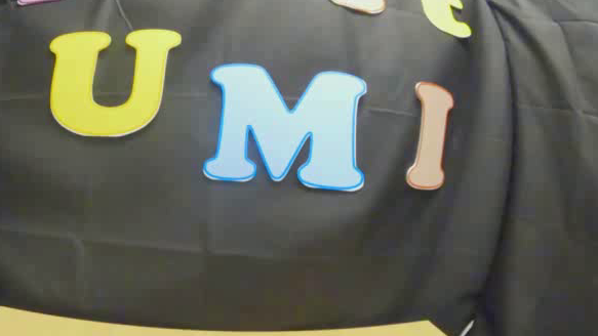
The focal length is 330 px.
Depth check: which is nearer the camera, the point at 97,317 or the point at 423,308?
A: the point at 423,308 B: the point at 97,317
B
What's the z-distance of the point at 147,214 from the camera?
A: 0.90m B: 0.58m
B
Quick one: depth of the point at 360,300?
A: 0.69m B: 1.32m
A
